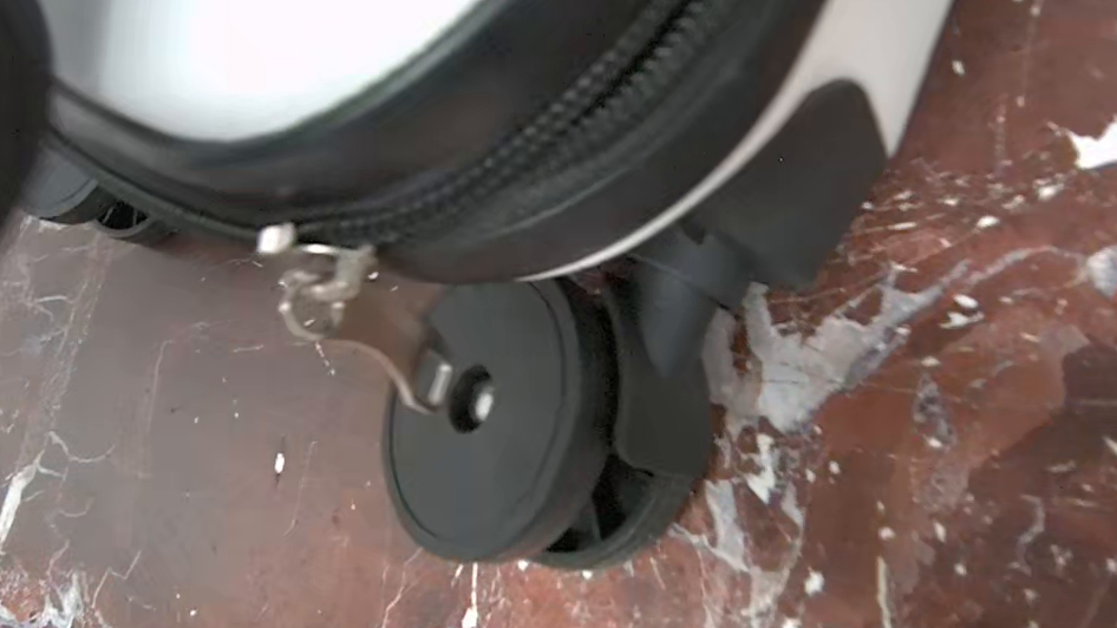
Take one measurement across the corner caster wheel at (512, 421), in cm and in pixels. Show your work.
Actual size ≈ 6.8 cm
Endpoints: (388, 416), (711, 430)
Size in the image = √((711 − 388)² + (430 − 416)²) = 323 px
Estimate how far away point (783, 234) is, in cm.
14.4
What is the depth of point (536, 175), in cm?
8.8
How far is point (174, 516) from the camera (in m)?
0.256
